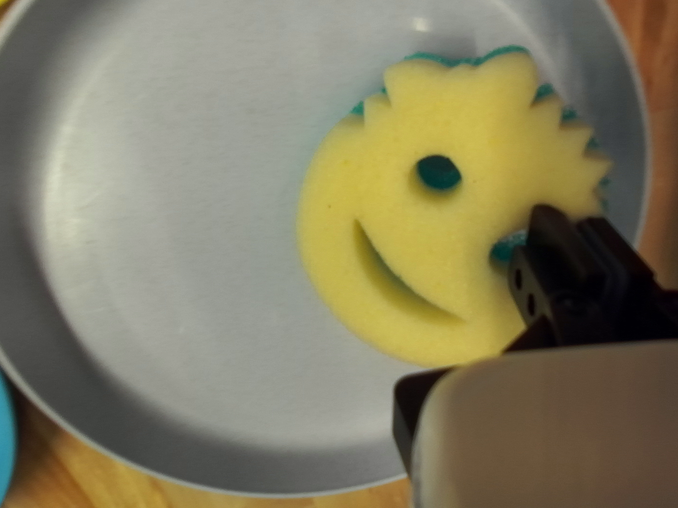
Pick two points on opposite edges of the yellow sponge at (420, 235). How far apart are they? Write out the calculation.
Actual span: about 9.6 cm
Endpoints: (342, 322), (552, 92)
Span in the image = sqrt((552 - 342)^2 + (322 - 92)^2) = 311 px
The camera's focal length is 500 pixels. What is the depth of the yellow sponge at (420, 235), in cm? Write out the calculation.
Distance from the camera = focal length * actual span / span in the image = 500 * 9.6 / 311 = 15.4 cm
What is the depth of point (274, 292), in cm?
21.3
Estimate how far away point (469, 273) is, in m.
0.157
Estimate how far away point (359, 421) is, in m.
0.257
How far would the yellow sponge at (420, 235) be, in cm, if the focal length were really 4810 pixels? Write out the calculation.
Distance from the camera = focal length * actual span / span in the image = 4810 * 9.6 / 311 = 148.5 cm
